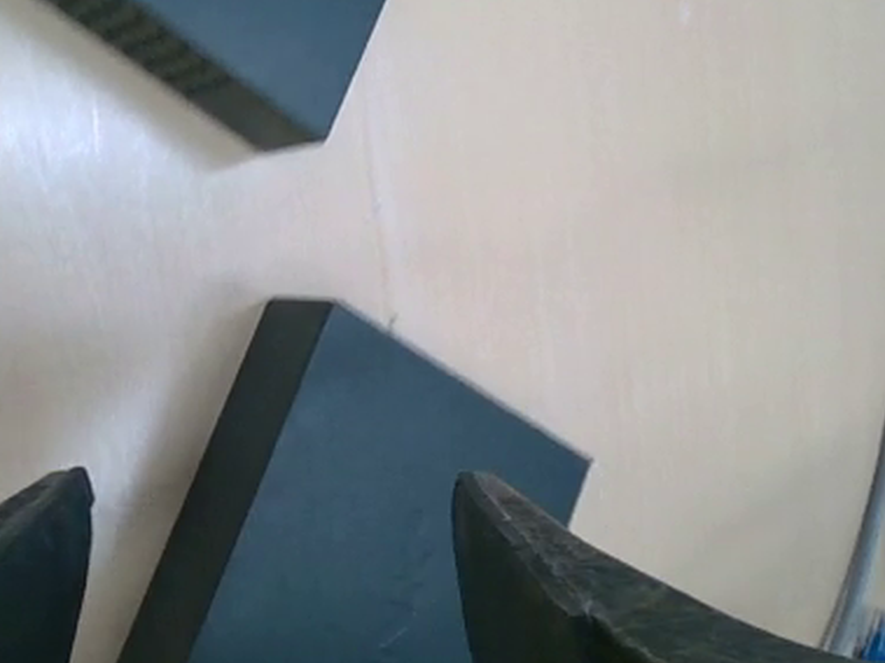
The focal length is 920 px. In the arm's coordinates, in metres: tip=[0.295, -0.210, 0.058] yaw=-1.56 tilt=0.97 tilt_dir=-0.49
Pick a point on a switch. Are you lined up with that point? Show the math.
Switch: at (349, 659)
Going straight down, the gripper lands at: (138, 450)
Error right in the picture ~ 0.039 m
Error up in the picture ~ -0.046 m
Picture right, in the arm's axes = (cos(yaw), sin(yaw)) = (cos(-1.56), sin(-1.56)) = (0.011, -1.000)
Picture up, in the arm's axes = (-sin(yaw), cos(yaw)) = (1.000, 0.011)
Move = error right * picture right + error up * picture up = 0.039 * (0.011, -1.000) + (-0.046) * (1.000, 0.011) = (-0.046, -0.040) m
Goal = tip + move = (0.295, -0.210) + (-0.046, -0.040) = (0.249, -0.250) m
Length of the move = sqrt((-0.046)**2 + (-0.040)**2) = 0.061 m
Lined up (within 0.02 m)? 0.061 >= 0.02, so no
